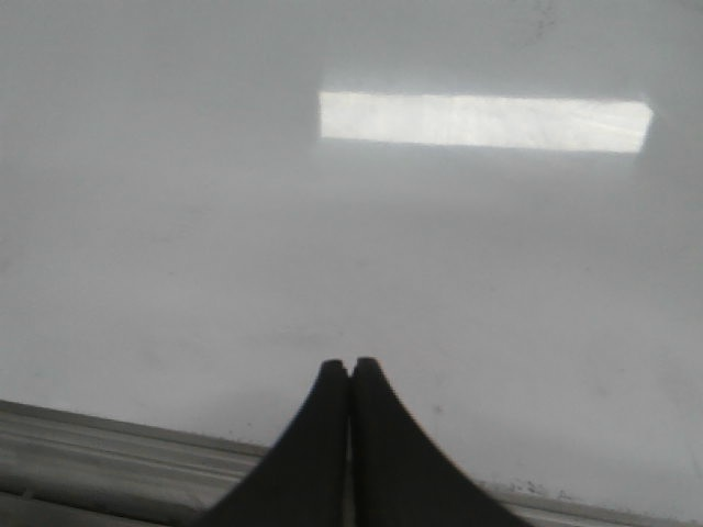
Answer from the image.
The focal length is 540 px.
<question>Give me the direct distance from the spot at pixel (189,104) to the spot at pixel (569,412). Measure in inches.</question>
<answer>6.1 inches or so.</answer>
<question>Which one is less deep in the scene, the spot at pixel (523,68) or the spot at pixel (392,394)?</question>
<answer>the spot at pixel (392,394)</answer>
<question>More than 3.3 inches between the camera and the spot at pixel (305,342)? True or false?</question>
<answer>true</answer>
<question>How long would a straight line from the spot at pixel (305,342) to the spot at pixel (392,394) be in inches?</question>
<answer>About 3.0 inches apart.</answer>
<question>distance camera the spot at pixel (210,122)
Measure in inches.</question>
<answer>Around 7.1 inches.</answer>
